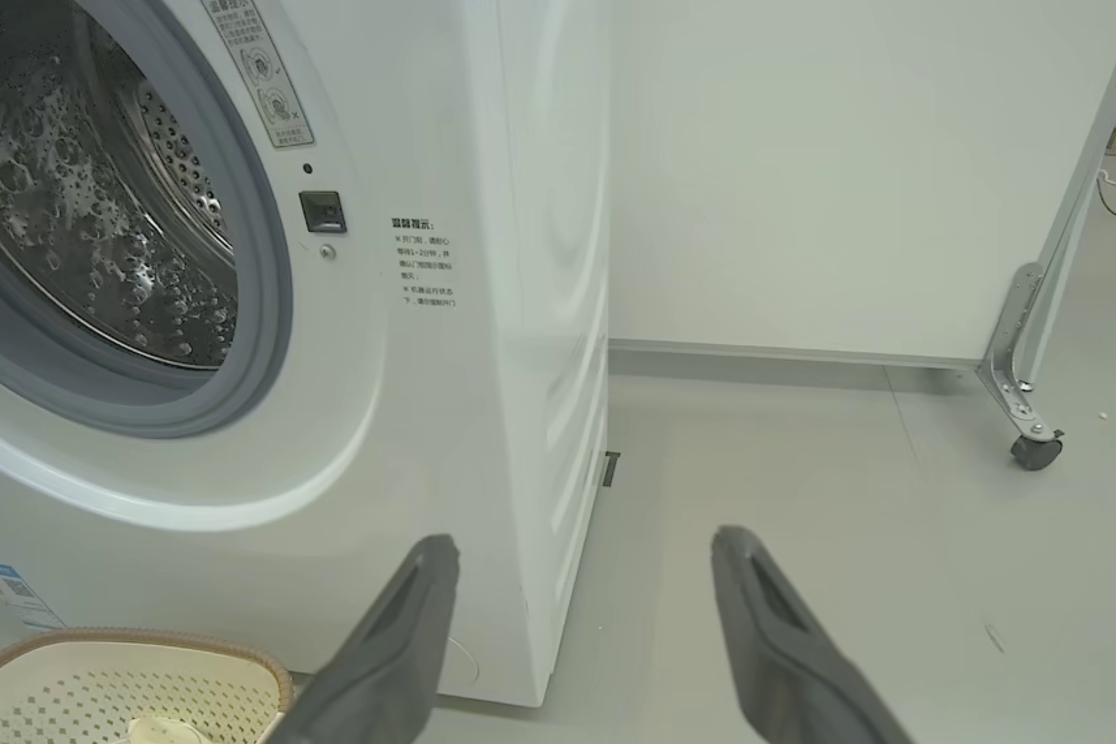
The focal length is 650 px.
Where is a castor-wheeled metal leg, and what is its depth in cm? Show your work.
Location: (1037, 450)
Endpoints: (1007, 291), (1026, 470)
Apparent size = sqrt((1026 - 1007)^2 + (470 - 291)^2) = 180 px
Real size: about 26.5 cm
Depth = focal length * real size / apparent size = 650 * 26.5 / 180 = 95.7 cm
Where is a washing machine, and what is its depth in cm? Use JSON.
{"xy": [186, 235], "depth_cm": 64.1}
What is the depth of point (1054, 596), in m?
0.72
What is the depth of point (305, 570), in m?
0.52
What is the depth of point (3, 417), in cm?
49.8
